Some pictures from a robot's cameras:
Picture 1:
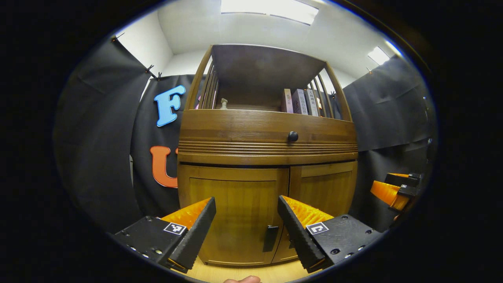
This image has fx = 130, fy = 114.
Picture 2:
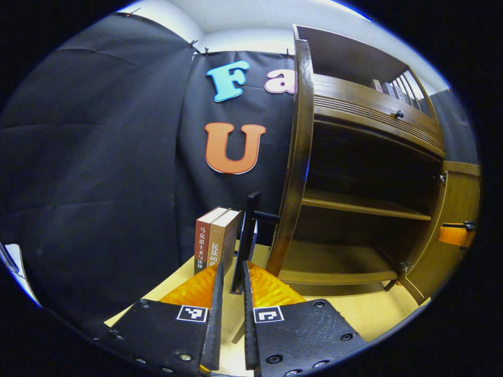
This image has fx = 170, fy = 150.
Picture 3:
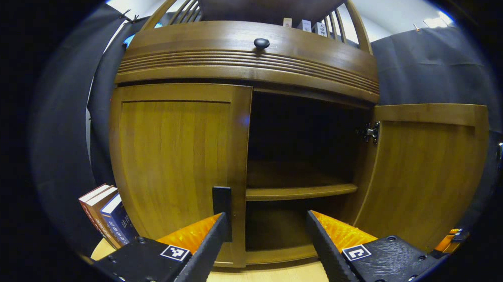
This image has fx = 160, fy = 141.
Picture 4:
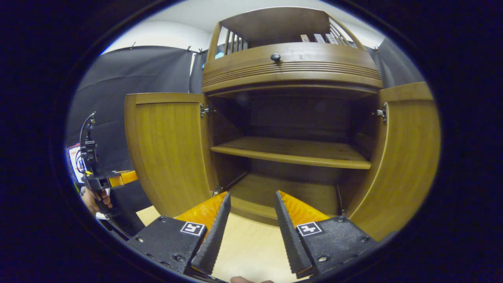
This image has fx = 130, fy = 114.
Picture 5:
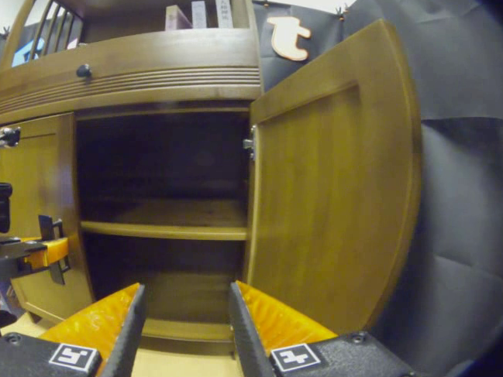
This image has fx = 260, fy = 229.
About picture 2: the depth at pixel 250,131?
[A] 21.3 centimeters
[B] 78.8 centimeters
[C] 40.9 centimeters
[B]

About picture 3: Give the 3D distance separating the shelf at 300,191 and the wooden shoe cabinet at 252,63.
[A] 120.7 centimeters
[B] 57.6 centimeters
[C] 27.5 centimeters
[C]

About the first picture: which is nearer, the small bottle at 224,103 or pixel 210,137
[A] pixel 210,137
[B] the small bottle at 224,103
[A]

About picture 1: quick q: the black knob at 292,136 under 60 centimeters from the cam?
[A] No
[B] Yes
[B]

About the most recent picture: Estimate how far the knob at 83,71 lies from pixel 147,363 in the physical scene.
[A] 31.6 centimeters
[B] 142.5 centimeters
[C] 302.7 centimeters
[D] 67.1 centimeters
[D]

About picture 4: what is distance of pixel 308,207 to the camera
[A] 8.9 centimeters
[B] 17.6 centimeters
[A]

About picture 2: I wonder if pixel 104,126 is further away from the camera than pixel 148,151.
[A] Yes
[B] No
[B]

